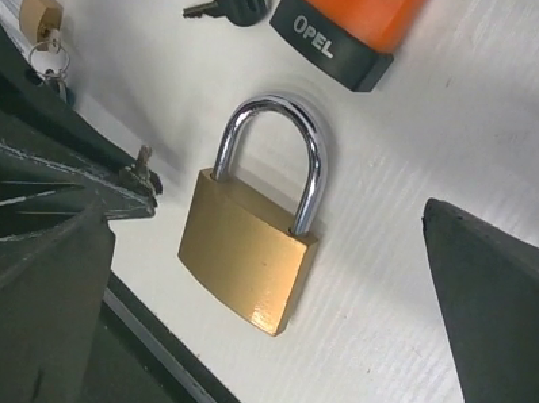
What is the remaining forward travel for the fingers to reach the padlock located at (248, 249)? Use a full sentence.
To be level with the padlock located at (248, 249), the gripper must still advance 1.3 inches.

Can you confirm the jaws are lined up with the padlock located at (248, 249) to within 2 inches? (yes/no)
no

